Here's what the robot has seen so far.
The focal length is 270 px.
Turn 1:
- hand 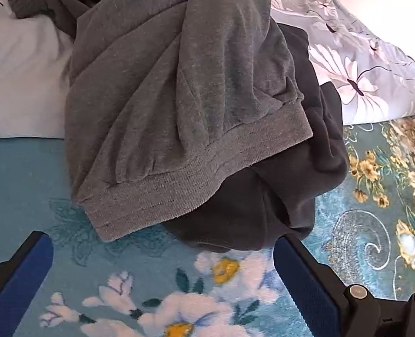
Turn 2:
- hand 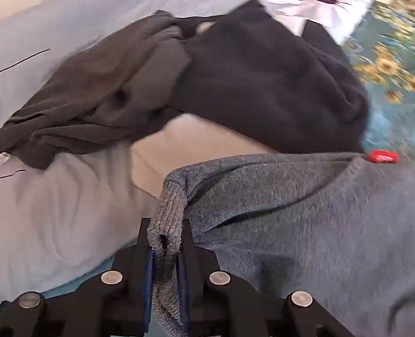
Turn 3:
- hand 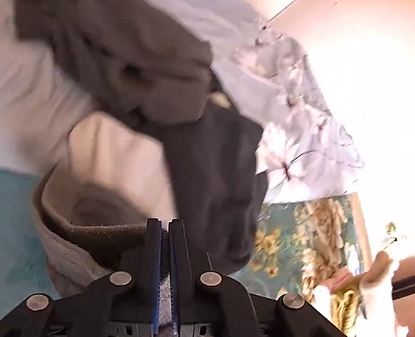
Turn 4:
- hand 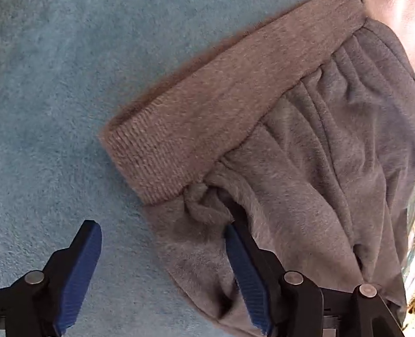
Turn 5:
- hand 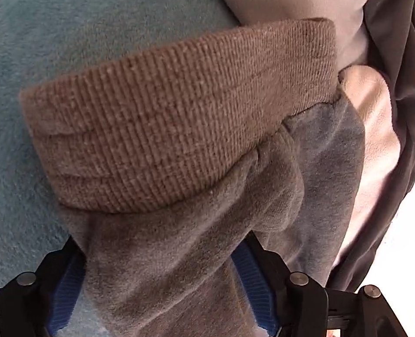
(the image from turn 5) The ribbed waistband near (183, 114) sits 7.1 cm from the camera.
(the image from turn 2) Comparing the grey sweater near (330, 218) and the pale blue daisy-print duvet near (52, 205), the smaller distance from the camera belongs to the grey sweater.
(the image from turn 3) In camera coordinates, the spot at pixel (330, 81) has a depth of 180.9 cm.
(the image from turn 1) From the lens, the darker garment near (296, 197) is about 23.1 cm away.
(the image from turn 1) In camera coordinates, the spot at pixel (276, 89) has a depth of 24.6 cm.
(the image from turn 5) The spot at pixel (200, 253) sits 9.0 cm from the camera.
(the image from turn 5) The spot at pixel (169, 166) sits 7.6 cm from the camera.
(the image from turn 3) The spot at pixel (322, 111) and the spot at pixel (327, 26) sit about 139.6 cm from each other.
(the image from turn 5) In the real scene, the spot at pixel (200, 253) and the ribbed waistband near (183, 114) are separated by 4.8 cm, point to point.
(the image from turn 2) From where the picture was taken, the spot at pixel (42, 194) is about 26.3 cm away.
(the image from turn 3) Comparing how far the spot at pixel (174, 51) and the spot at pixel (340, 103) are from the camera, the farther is the spot at pixel (340, 103).
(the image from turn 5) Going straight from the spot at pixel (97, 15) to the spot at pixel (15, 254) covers 10.4 cm.
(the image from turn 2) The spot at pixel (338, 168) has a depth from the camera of 18.9 cm.
